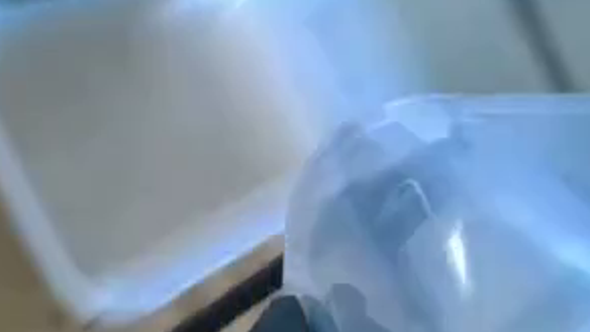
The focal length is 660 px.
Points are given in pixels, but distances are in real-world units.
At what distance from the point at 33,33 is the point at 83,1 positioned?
1.40 inches

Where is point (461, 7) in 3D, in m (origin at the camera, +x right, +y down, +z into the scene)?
(0.408, -0.387, 1.681)

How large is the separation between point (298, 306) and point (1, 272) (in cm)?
32.0

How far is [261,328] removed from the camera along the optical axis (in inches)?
3.51

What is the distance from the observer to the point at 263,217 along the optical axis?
43.1cm

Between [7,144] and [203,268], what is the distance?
0.14m

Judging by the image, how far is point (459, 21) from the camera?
167.3 centimetres

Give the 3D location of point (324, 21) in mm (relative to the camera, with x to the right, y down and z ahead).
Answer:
(18, -90, 423)

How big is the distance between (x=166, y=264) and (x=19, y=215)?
0.09 meters

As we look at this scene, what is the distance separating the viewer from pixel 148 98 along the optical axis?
15.93 inches

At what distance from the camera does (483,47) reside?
5.579 ft

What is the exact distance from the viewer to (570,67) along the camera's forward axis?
72.91 inches

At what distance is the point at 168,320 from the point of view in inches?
16.20

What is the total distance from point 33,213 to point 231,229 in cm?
12.3

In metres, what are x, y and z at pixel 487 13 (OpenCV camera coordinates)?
(0.483, -0.381, 1.720)

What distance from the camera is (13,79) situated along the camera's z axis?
0.37 metres

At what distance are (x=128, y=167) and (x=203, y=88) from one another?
0.07 meters

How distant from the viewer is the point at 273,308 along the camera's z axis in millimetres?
98
